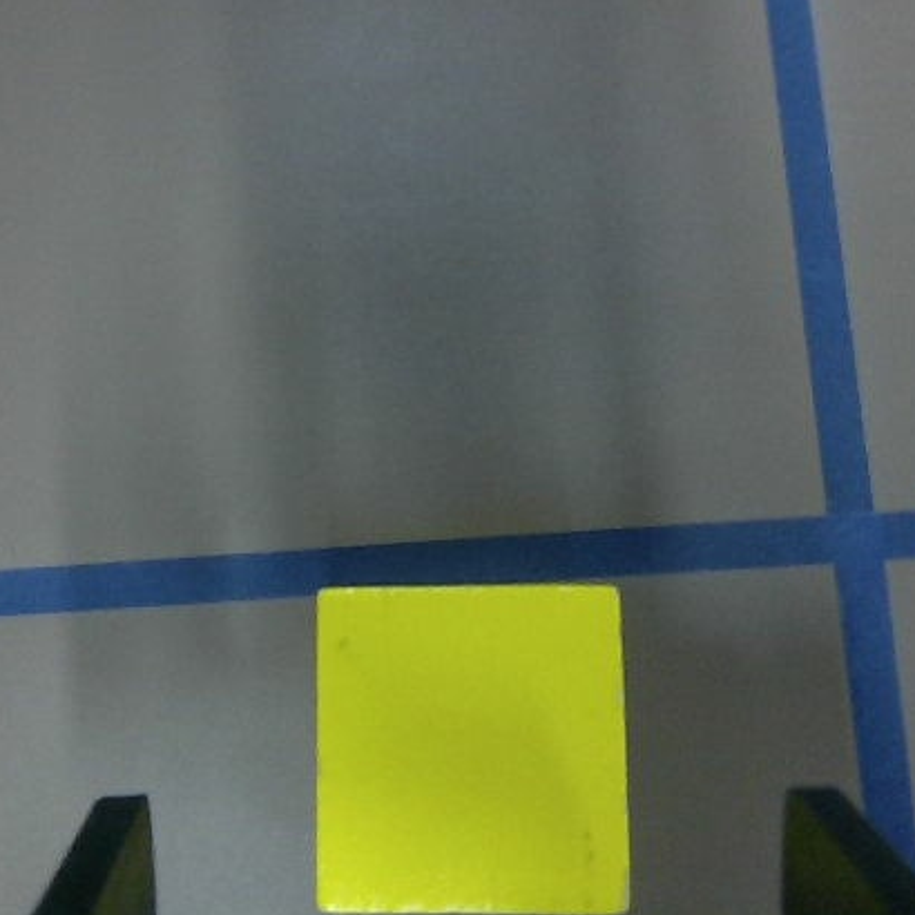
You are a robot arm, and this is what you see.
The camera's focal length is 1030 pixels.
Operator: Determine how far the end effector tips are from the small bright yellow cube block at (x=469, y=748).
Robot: about 0.011 m
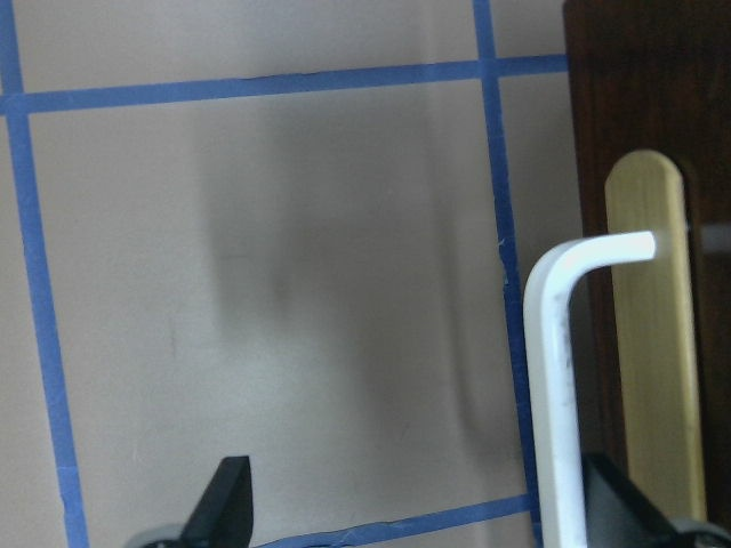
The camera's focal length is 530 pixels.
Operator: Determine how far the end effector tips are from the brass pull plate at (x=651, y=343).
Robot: about 0.089 m
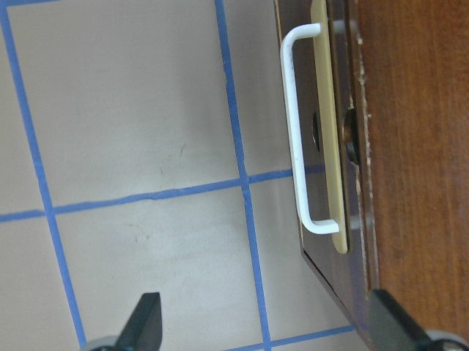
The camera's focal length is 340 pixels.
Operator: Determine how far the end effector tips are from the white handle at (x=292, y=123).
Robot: about 0.153 m
